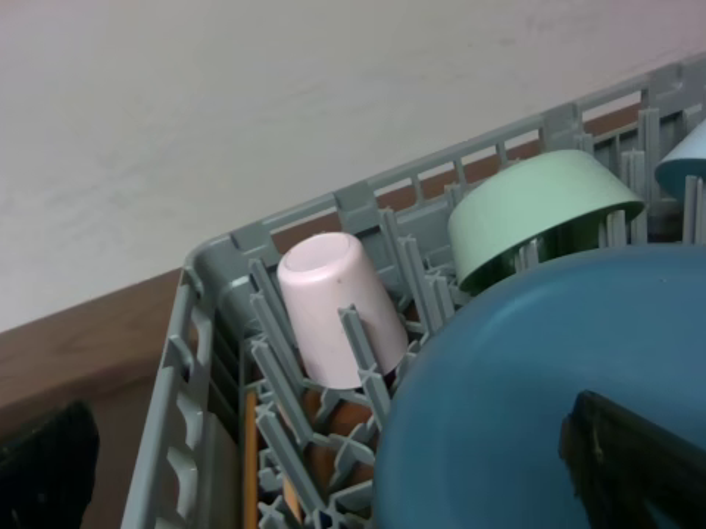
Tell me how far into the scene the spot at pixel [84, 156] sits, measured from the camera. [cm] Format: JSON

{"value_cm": 54.9}

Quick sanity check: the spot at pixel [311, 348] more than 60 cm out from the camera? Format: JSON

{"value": false}

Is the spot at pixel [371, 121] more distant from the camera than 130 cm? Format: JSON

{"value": false}

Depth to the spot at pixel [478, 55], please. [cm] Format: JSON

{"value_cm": 57.3}

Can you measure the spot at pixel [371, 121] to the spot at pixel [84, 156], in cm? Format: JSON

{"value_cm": 34.9}

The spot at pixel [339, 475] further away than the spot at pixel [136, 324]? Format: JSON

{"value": false}

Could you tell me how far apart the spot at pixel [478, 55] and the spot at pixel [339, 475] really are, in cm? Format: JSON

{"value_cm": 50.0}

